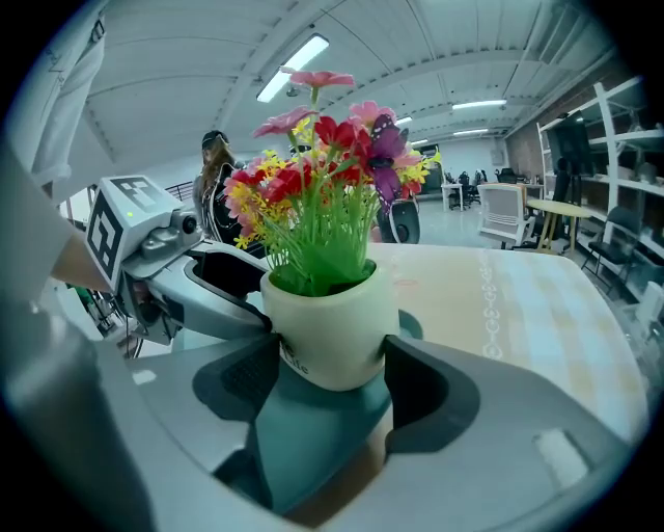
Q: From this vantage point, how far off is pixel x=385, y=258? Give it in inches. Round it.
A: 12 in
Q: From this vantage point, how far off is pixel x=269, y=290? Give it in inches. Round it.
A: 4 in
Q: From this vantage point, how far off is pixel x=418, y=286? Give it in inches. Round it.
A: 8 in
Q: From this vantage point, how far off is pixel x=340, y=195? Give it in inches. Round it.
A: 3 in
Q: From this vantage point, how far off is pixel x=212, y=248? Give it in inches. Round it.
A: 6 in
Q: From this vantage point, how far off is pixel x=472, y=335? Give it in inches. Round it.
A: 4 in
